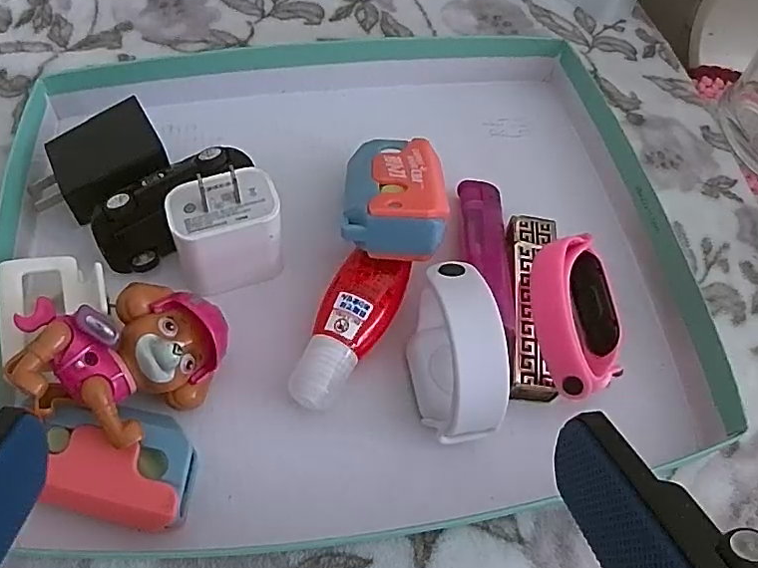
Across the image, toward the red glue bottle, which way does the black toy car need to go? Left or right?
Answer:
right
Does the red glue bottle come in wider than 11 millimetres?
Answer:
yes
